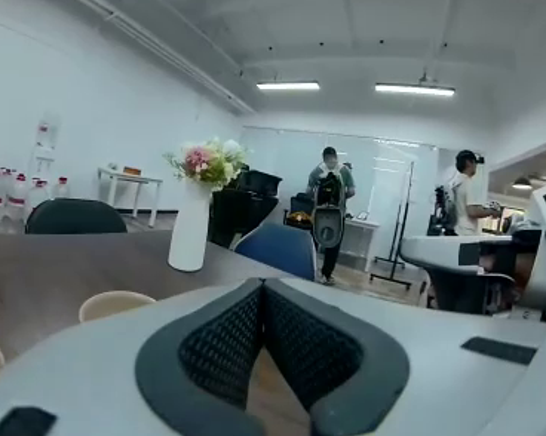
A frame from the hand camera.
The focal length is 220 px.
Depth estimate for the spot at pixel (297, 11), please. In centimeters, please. 244.2cm
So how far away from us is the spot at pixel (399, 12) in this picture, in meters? 2.069m
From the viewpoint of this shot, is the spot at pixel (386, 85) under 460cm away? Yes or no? yes
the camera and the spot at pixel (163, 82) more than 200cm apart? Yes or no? yes
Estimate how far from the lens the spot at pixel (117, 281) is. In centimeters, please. 40.3cm
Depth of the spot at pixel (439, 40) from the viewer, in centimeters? 222.9cm
